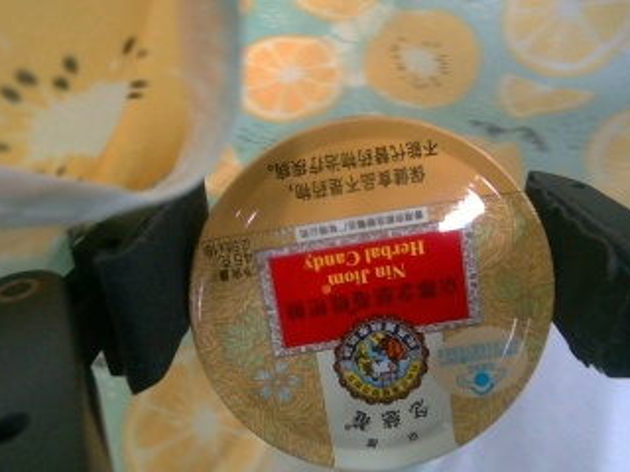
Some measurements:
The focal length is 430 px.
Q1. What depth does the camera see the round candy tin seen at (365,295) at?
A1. About 8 cm from the camera.

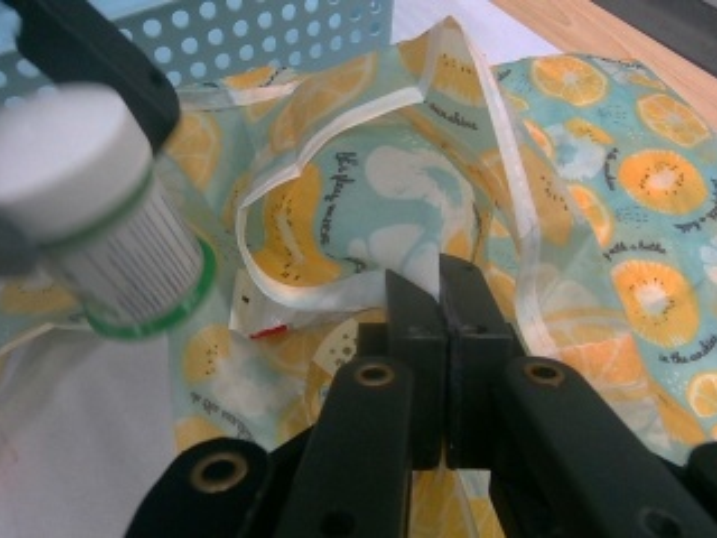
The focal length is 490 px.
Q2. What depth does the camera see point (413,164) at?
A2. About 14 cm from the camera.

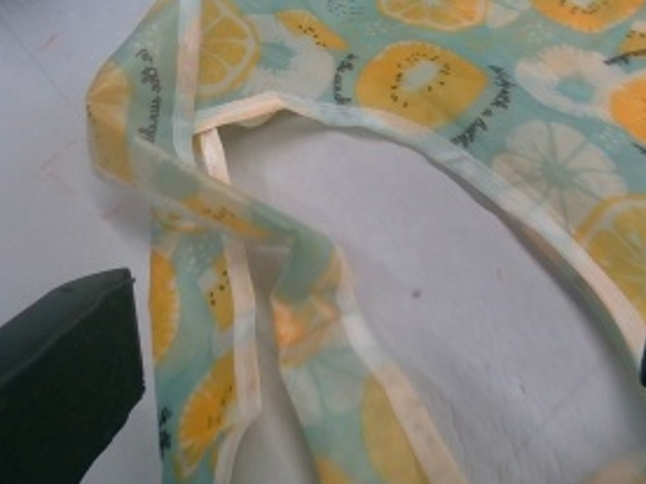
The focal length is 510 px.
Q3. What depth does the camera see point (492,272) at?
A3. About 16 cm from the camera.

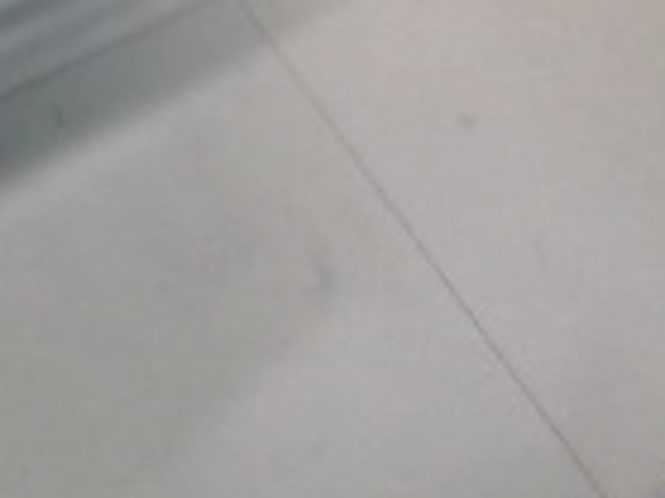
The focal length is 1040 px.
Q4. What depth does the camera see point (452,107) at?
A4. About 19 cm from the camera.

